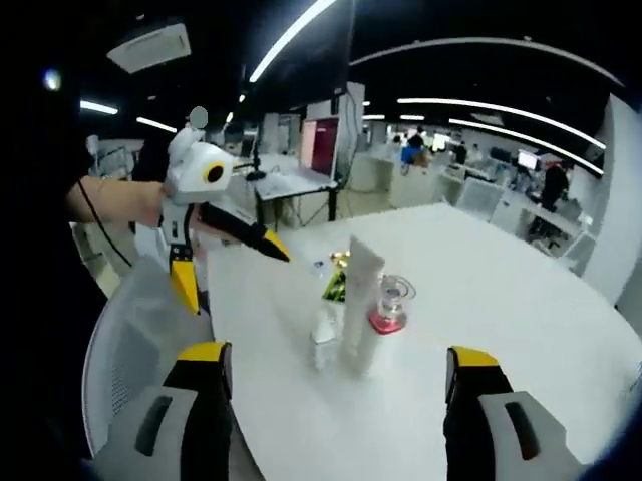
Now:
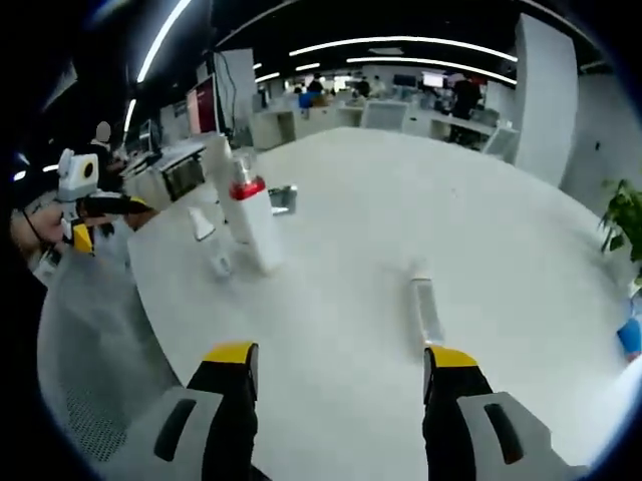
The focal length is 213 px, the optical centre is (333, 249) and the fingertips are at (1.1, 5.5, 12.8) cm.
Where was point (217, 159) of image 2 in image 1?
[363, 273]
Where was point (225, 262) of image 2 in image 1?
[329, 360]
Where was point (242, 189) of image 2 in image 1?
[385, 324]
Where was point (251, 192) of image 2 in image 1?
[395, 328]
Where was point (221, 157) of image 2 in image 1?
[367, 273]
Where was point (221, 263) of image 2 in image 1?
[325, 360]
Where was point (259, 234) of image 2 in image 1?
[378, 354]
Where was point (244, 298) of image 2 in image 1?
[337, 398]
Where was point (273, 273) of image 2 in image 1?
[371, 380]
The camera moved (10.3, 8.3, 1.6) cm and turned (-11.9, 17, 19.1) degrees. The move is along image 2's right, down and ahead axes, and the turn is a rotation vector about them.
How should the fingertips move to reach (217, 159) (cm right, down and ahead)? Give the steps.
In image 1: (363, 273)
Lens distortion: too large to triangulate
Estimated depth ≈ 20.8 cm
Right of the camera ≈ -13.7 cm
Down from the camera ≈ -10.6 cm
From the fingertips = (right, down, depth) - fingertips = (-13.7, -10.6, 20.8) - (1.1, 5.5, 12.8) = (-14.8, -16.1, 8.0) cm
Between the fingers? no
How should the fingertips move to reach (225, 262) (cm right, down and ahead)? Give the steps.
In image 1: (329, 360)
Lens distortion: too large to triangulate
Estimated depth ≈ 26.5 cm
Right of the camera ≈ -14.8 cm
Down from the camera ≈ 1.7 cm
From the fingertips = (right, down, depth) - fingertips = (-14.8, 1.7, 26.5) - (1.1, 5.5, 12.8) = (-15.9, -3.8, 13.7) cm
Between the fingers? no
